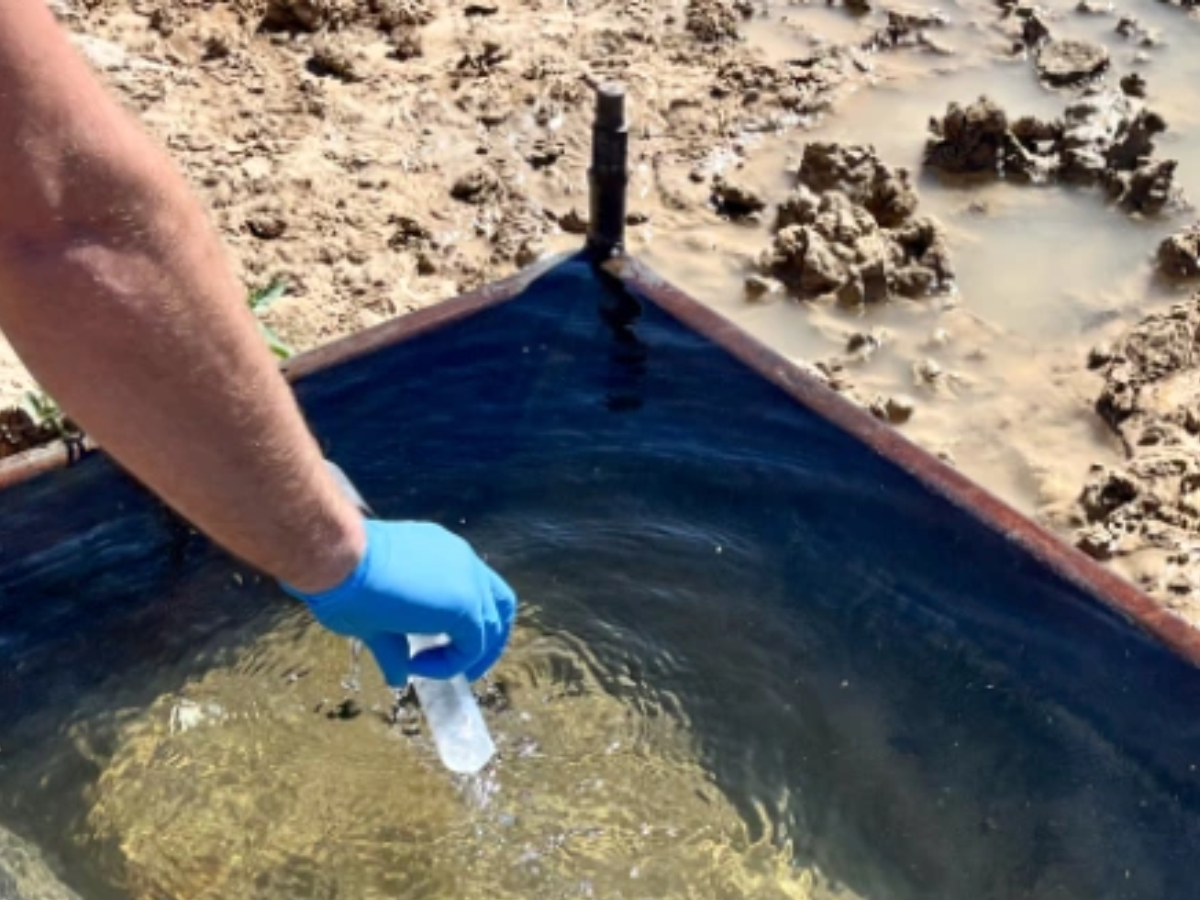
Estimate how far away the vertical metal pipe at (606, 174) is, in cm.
264.8
